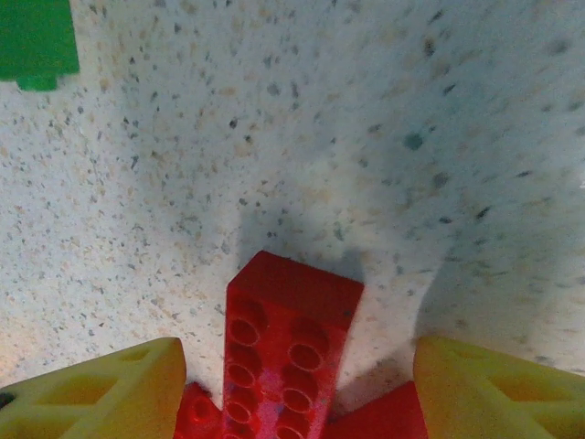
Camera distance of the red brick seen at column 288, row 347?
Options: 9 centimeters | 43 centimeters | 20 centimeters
9 centimeters
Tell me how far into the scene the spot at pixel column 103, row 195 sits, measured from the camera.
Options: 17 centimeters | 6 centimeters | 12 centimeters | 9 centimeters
12 centimeters
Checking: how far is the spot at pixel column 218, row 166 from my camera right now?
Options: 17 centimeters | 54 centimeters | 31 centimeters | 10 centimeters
10 centimeters
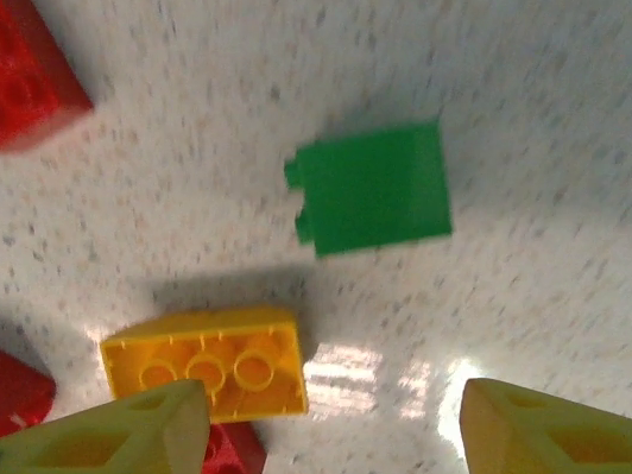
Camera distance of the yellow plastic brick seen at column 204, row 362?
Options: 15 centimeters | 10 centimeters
15 centimeters
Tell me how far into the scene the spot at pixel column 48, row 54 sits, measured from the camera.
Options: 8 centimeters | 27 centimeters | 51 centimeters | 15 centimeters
15 centimeters
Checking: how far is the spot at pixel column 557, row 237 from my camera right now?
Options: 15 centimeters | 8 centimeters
15 centimeters
